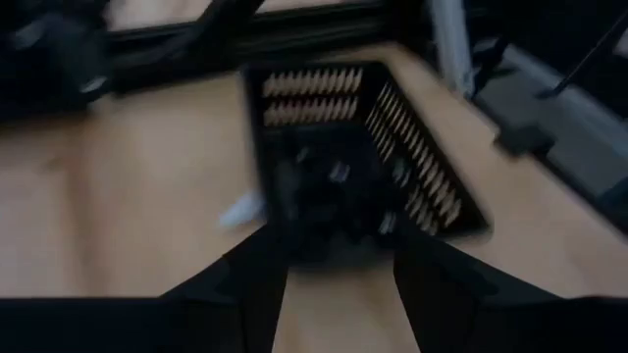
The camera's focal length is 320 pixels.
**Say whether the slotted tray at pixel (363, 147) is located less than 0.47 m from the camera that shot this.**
yes

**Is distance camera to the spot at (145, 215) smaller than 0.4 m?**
yes

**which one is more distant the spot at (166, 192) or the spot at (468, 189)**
spot at (166, 192)

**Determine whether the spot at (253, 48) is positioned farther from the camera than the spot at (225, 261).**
yes

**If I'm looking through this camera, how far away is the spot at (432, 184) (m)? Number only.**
0.191

